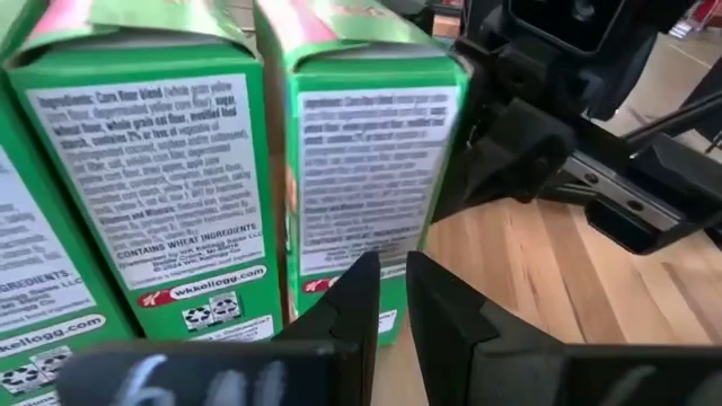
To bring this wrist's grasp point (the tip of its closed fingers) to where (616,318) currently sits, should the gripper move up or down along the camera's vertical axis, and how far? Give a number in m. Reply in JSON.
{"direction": "down", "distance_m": 0.093}

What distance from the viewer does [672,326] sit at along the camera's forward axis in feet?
1.184

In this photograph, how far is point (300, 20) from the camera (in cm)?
8.5

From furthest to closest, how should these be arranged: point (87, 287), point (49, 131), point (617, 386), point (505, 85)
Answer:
point (505, 85), point (87, 287), point (49, 131), point (617, 386)

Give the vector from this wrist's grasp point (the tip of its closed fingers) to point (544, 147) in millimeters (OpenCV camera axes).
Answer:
(65, -44, 41)

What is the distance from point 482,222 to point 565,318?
0.144m

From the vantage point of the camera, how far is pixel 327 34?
0.080m

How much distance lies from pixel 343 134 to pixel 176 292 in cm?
6.2

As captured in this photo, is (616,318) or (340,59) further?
(616,318)

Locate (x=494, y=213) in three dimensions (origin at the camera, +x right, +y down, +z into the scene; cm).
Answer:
(17.0, 1.0, 47.3)

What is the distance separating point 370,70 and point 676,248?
0.549 m

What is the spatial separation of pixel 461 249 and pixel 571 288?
0.120m

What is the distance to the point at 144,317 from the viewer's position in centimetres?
9.8

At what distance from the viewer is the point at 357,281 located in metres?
0.082

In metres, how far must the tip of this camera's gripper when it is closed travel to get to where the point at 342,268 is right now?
0.017

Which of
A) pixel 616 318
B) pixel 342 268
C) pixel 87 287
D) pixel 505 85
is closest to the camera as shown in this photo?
pixel 87 287

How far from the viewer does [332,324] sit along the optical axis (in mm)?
63

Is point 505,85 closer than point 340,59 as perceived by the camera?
No

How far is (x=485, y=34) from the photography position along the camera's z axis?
0.170m

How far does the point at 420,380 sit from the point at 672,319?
0.279 m

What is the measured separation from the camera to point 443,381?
0.238 ft

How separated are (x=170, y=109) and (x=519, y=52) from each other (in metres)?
0.147

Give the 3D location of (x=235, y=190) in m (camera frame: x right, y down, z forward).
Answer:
(-0.031, -0.004, 0.087)

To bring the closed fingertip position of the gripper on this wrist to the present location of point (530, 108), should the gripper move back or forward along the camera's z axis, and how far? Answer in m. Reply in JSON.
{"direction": "forward", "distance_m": 0.038}

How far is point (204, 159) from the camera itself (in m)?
0.079

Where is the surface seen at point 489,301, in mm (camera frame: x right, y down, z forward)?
(25, 19, 73)

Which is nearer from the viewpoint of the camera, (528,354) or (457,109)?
(528,354)
